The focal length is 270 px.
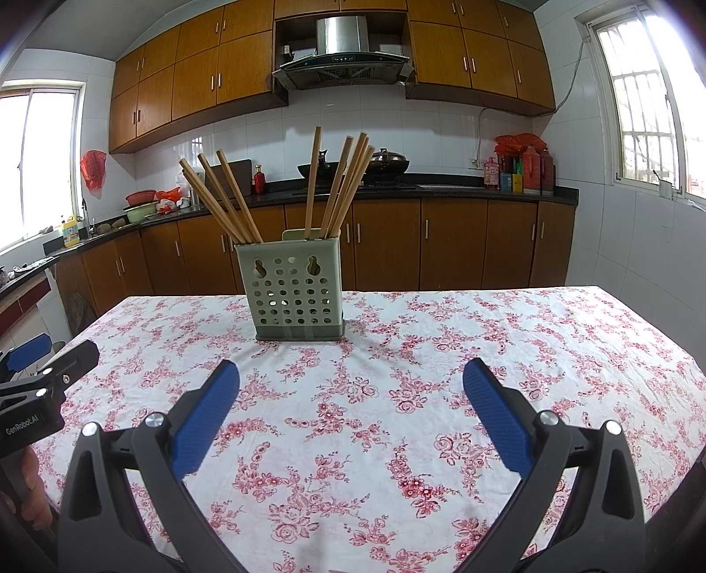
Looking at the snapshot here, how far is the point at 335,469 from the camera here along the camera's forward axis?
185 mm

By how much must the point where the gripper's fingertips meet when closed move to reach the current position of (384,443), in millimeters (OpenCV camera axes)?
(28, 100, 79)

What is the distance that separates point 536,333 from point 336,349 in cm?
30.0

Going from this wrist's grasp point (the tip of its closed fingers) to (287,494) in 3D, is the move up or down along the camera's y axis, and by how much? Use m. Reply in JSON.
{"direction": "down", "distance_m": 0.124}

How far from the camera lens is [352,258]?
152.5 centimetres

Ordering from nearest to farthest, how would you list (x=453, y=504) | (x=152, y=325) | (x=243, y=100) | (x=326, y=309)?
(x=453, y=504), (x=326, y=309), (x=152, y=325), (x=243, y=100)

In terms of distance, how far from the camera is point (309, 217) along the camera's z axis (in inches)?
11.39

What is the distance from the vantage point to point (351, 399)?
0.261 metres

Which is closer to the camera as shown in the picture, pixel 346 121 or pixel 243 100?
pixel 243 100

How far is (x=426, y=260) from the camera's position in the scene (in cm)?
151.9

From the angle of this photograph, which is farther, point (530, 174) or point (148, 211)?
point (148, 211)

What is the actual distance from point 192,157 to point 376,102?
1.545m

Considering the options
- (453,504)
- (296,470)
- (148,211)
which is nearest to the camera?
(453,504)

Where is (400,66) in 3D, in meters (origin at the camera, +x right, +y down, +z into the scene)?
(0.304, -1.377, 1.247)

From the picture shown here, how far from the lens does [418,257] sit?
151.5cm

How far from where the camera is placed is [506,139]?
1.594 meters

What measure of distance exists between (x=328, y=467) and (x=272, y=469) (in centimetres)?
4.7

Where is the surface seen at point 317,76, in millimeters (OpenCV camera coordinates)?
(-227, -1394, 1373)

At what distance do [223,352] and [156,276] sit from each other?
175.8cm

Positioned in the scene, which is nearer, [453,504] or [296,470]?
[453,504]

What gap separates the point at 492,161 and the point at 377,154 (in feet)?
3.061

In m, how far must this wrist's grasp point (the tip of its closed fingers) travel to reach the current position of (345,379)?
0.176

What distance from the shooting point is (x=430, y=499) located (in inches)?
5.97

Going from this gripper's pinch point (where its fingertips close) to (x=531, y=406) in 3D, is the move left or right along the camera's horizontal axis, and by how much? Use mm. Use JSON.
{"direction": "right", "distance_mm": 59}

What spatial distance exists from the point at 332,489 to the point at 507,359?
0.258m

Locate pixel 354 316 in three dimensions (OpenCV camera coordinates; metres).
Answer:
(0.004, 0.045, 0.425)

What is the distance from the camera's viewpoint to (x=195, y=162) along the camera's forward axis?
5.936 feet
